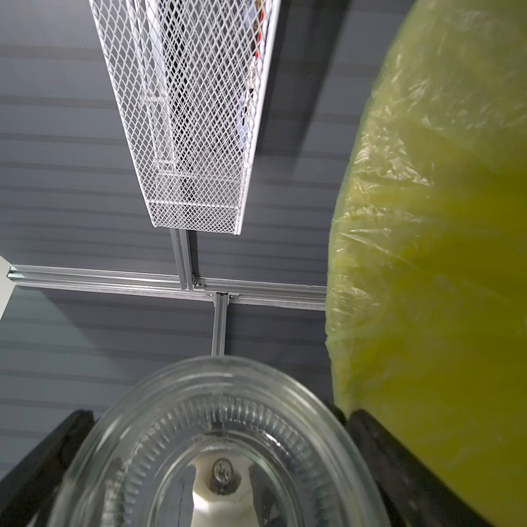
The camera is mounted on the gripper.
### Left or right: where is the yellow-green bag at x=491, y=302 relative to the jaws?
Right.

### How much does the wrist need to advance for the fingertips to be even with the yellow-green bag at x=491, y=302?
7.5cm.

